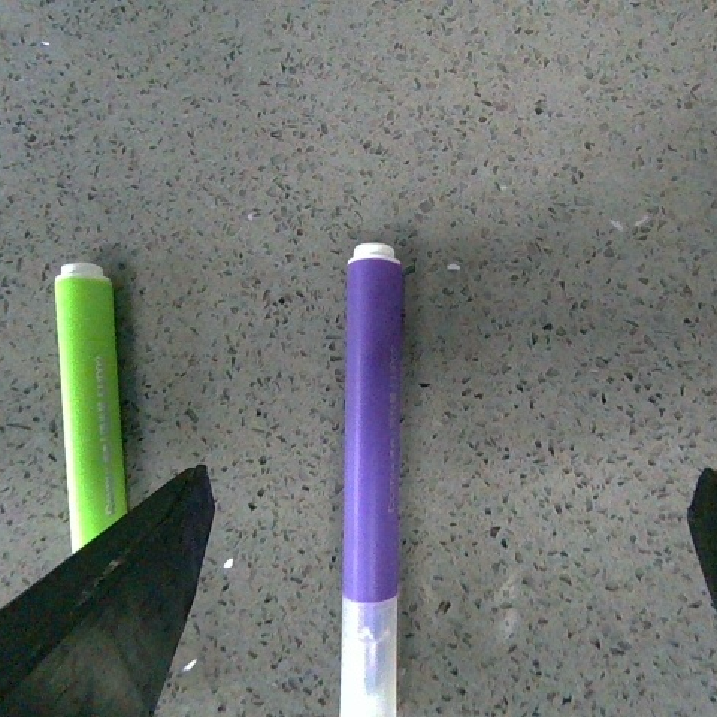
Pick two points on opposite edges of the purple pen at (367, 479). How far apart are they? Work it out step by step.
Physical size ≈ 1.4 cm
Endpoints: (345, 479), (397, 480)
Apparent size = sqrt((397 - 345)^2 + (480 - 479)^2) = 52 px
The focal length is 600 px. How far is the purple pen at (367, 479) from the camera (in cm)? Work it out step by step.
Distance = focal length * physical size / apparent size = 600 * 1.4 / 52 = 16.2 cm
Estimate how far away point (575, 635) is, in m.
0.159
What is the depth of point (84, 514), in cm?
16.5
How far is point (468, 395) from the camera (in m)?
0.170
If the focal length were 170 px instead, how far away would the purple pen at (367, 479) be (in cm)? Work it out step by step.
Distance = focal length * physical size / apparent size = 170 * 1.4 / 52 = 4.6 cm
